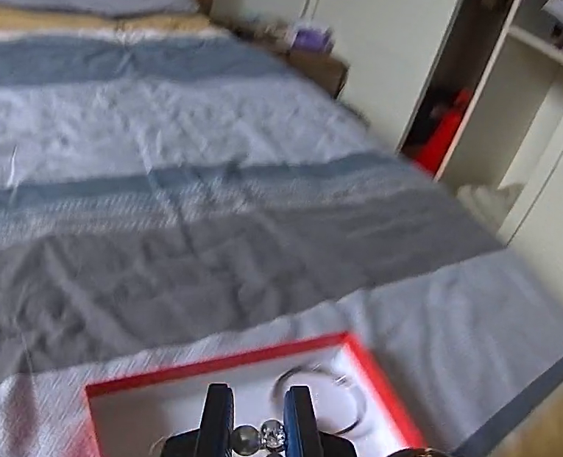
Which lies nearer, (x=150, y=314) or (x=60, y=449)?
(x=60, y=449)

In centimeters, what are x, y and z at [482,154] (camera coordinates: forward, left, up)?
(161.8, -77.2, 29.9)

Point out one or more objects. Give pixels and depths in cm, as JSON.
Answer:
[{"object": "bed", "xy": [43, 164], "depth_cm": 49.6}, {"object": "nightstand", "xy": [315, 62], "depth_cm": 168.7}, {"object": "open white wardrobe", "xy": [543, 25], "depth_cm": 117.8}]

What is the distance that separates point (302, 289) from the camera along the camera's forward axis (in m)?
0.435

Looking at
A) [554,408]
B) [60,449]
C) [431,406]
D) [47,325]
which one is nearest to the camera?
[60,449]

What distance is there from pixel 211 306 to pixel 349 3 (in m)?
1.718

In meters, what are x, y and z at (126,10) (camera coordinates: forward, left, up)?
(1.190, 0.448, 0.665)

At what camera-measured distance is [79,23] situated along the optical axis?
3.411 feet

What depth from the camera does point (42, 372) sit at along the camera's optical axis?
0.285 meters

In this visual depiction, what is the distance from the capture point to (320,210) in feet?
1.877

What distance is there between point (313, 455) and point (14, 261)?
1.225 ft

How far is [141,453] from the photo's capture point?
257 mm

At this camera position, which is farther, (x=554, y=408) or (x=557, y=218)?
(x=557, y=218)

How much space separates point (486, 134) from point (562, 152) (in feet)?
1.542

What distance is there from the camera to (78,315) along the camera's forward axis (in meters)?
0.337

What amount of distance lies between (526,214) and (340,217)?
3.053ft

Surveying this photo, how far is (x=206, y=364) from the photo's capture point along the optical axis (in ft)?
0.962

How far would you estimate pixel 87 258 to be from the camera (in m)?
0.391
